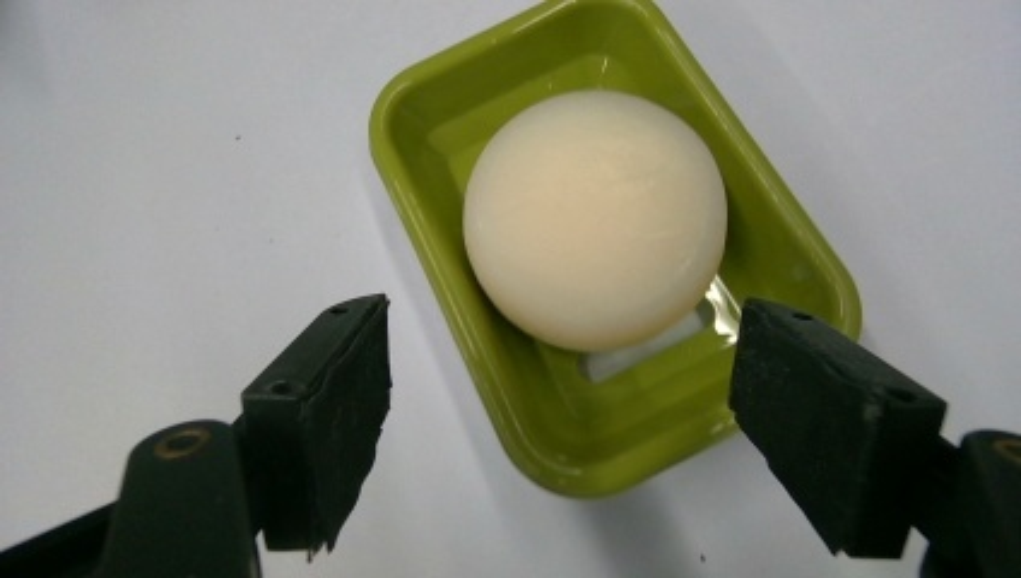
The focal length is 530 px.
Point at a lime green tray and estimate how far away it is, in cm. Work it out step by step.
Pixel: (591, 434)
Endpoints: (446, 313), (762, 155)
Size in pixels = √((762 − 446)² + (313 − 155)²) = 353 px
Actual size ≈ 9.1 cm
Distance = focal length × actual size / size in pixels = 530 × 9.1 / 353 = 13.7 cm
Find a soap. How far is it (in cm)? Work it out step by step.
Pixel: (598, 198)
Endpoints: (463, 220), (726, 220)
Size in pixels = 726 − 463 = 263 px
Actual size ≈ 6.4 cm
Distance = focal length × actual size / size in pixels = 530 × 6.4 / 263 = 12.9 cm
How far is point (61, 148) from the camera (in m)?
0.208
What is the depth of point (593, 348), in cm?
12.9
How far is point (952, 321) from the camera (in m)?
0.154
